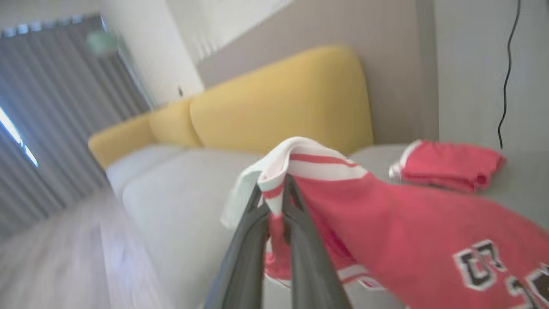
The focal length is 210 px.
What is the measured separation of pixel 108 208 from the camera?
1.95 m

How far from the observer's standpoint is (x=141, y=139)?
2.28 m

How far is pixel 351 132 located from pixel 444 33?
0.53m

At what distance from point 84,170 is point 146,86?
4.490ft

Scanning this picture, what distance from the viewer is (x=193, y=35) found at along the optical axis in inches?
62.59

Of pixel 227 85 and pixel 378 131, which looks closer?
pixel 378 131

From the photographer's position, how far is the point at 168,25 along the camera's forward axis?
1.58 meters

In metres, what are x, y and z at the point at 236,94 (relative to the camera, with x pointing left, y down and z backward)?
(0.175, -0.318, -0.962)

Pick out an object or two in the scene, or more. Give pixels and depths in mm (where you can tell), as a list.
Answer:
- yellow backrest [278,98]: 762 mm
- jersey [408,222]

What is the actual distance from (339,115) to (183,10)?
5.163 ft

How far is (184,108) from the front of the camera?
1.50 m

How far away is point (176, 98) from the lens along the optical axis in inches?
87.68

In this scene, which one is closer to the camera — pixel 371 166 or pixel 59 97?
pixel 371 166

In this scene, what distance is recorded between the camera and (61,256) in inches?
56.41

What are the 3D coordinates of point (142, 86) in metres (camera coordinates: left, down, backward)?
(1.837, -1.071, -2.852)

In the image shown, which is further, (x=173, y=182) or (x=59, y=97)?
(x=59, y=97)

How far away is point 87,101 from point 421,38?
3.52 metres

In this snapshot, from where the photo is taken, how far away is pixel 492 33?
26.40 inches
